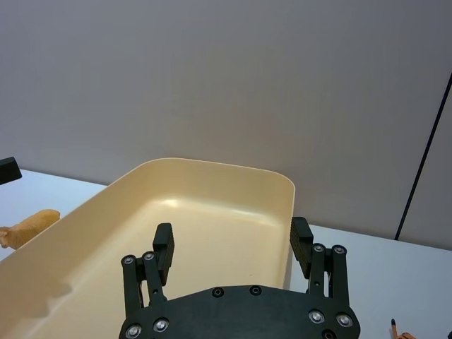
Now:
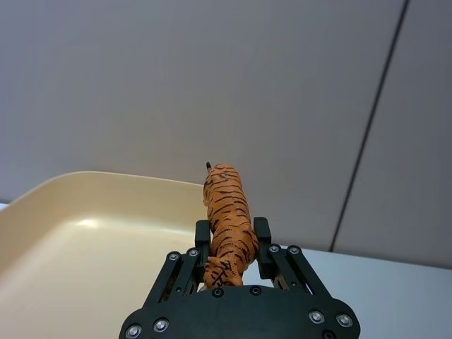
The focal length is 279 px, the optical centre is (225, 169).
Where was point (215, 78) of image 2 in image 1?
[287, 74]
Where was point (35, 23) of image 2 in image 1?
[139, 36]
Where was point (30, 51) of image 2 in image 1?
[133, 58]
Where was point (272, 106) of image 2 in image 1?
[340, 98]
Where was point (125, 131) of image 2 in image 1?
[204, 123]
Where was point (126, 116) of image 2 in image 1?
[206, 110]
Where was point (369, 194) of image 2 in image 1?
[439, 183]
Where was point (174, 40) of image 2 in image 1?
[251, 42]
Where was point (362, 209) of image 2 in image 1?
[432, 199]
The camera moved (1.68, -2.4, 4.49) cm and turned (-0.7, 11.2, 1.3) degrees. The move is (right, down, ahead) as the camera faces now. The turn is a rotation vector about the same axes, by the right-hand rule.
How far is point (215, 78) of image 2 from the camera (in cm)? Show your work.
Match in image 1: (287, 74)
Lens distortion: small
Corrected for the turn = (287, 74) rotated by (0.7, -11.2, -1.3) degrees = (229, 72)
Shift in x = 229 - 215 = 14 px
Pixels from centre = 229 - 225 = 4 px
Depth = (focal length * move right - pixels from centre * move ahead) / shift = (279 * 1.68 - 4 * 4.49) / 14 = (468.72 - 17.96) / 14 = 450.76 / 14 = 32.2 cm
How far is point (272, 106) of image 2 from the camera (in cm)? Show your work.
Match in image 1: (340, 98)
Lens distortion: small
Corrected for the turn = (340, 98) rotated by (0.7, -11.2, -1.3) degrees = (279, 97)
Shift in y = 97 - 106 = -9 px, too small to triangulate
Depth ~ 32.0 cm
